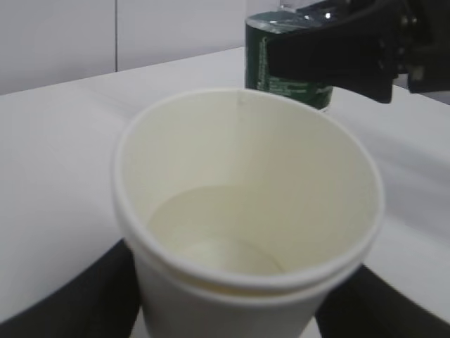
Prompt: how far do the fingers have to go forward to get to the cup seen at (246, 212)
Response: 20 mm.

